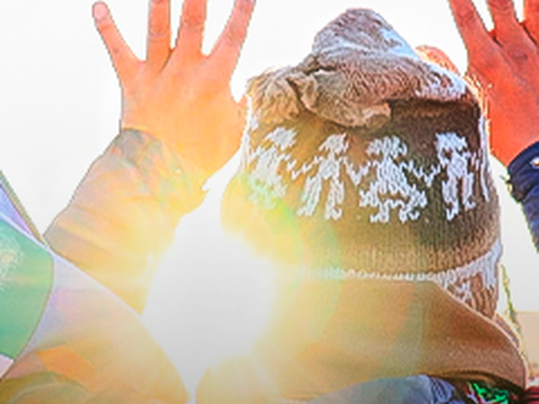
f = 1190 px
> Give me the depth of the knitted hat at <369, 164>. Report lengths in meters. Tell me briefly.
From where the picture was taken, the knitted hat at <369, 164> is about 0.964 m away.
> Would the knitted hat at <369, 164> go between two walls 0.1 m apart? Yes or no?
no
